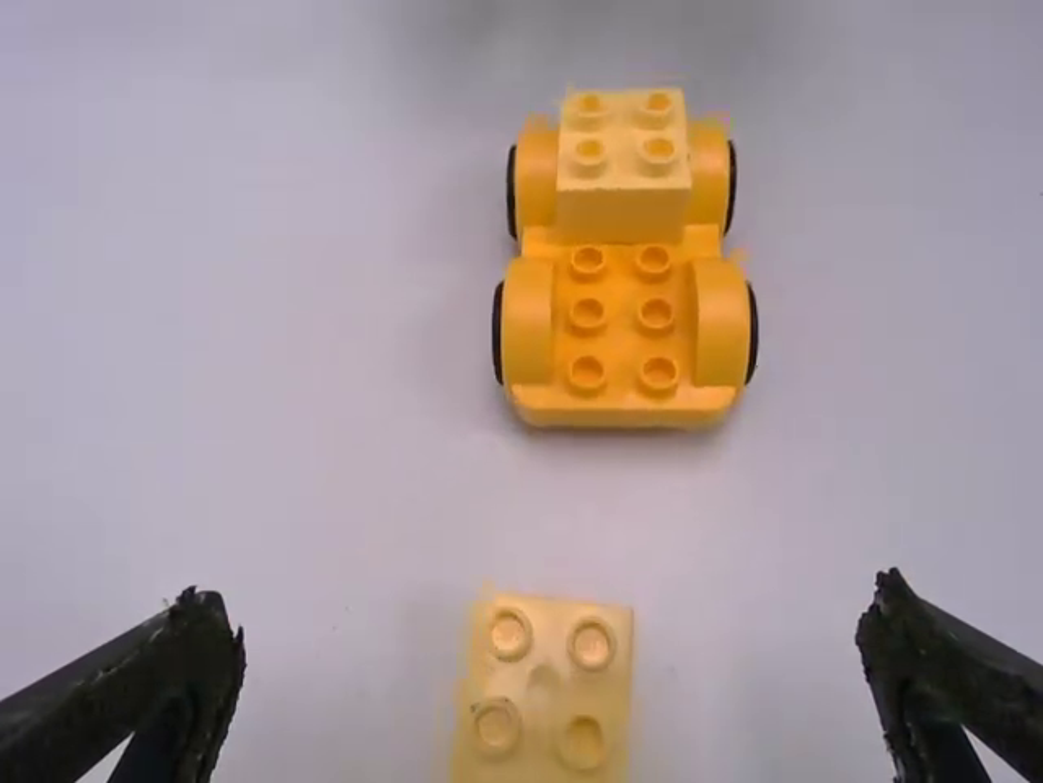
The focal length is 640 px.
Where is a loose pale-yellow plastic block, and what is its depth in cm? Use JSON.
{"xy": [548, 697], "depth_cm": 11.6}
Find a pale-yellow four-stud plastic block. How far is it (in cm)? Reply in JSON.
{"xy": [621, 209], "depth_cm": 15.2}
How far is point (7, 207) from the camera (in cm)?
21.5
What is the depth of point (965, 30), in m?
0.222
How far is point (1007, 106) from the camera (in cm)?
20.4
